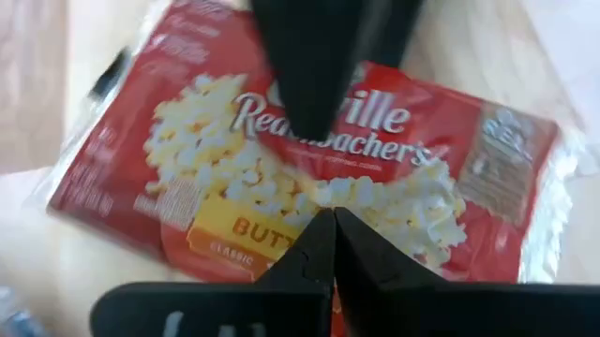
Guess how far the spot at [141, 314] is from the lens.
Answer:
about 3.4 centimetres
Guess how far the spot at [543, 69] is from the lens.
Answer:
about 13.5 centimetres
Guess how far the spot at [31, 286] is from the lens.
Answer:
about 10.7 centimetres
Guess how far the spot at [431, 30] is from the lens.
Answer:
about 13.9 centimetres
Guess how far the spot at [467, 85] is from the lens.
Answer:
about 13.2 centimetres
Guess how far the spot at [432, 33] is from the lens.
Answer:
about 13.9 centimetres
